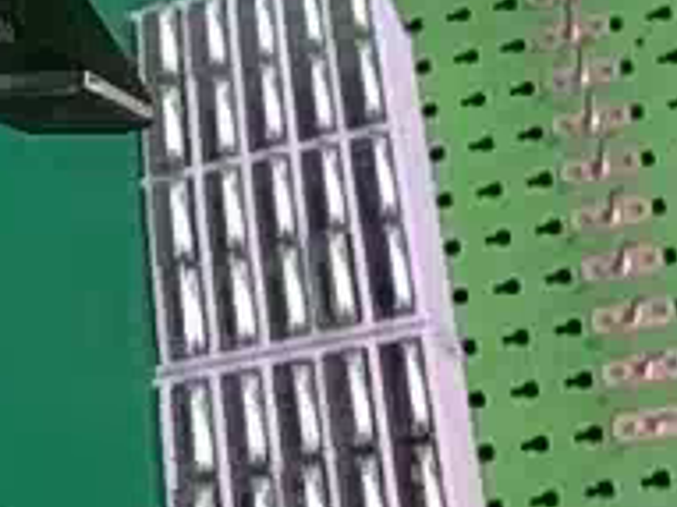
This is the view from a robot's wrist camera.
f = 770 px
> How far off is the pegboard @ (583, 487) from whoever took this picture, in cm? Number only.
63.9
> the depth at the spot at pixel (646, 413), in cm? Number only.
63.9
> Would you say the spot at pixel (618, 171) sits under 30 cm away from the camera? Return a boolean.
False
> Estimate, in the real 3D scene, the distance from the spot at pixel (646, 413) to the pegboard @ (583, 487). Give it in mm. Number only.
88
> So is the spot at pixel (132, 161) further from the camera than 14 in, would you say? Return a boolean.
True
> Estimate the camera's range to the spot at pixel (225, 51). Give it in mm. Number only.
690
